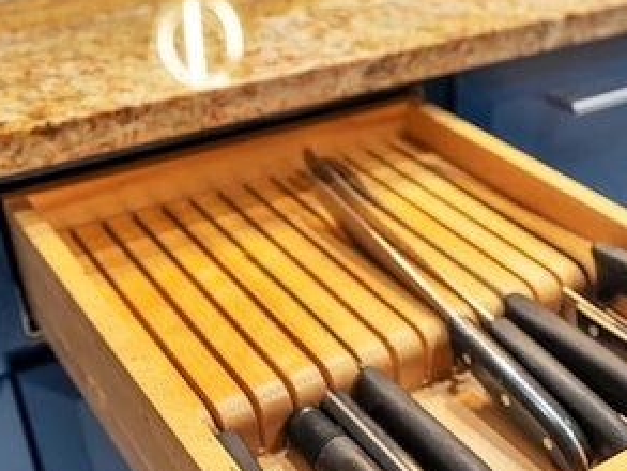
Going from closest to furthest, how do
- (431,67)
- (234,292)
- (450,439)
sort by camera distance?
(450,439) → (234,292) → (431,67)

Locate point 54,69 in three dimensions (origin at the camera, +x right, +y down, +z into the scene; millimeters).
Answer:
(-187, -120, 702)

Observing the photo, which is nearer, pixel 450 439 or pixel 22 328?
pixel 450 439

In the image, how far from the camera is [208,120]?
2.17 feet

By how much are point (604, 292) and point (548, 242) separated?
2.7 inches

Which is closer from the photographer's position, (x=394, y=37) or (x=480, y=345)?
(x=480, y=345)

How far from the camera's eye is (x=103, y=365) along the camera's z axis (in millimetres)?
518

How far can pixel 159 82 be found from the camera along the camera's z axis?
2.20 feet

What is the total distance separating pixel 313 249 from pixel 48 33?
30 centimetres

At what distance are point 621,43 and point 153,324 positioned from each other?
0.53m

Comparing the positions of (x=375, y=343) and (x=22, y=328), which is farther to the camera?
(x=22, y=328)

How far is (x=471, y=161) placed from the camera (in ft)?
2.39

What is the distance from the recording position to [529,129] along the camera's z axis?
0.84 m

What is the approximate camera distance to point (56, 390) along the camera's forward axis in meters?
0.71

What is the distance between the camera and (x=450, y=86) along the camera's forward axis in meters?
0.79

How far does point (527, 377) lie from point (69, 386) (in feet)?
1.24

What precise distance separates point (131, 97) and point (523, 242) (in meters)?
0.29

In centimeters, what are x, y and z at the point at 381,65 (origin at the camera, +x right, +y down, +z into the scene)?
(5, -13, 70)

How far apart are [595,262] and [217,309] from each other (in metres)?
0.25

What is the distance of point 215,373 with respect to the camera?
52 centimetres

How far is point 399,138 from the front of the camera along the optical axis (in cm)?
79

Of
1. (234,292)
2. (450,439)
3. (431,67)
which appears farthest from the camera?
(431,67)

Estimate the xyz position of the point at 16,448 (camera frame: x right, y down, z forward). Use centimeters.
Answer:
(-22, 16, 71)
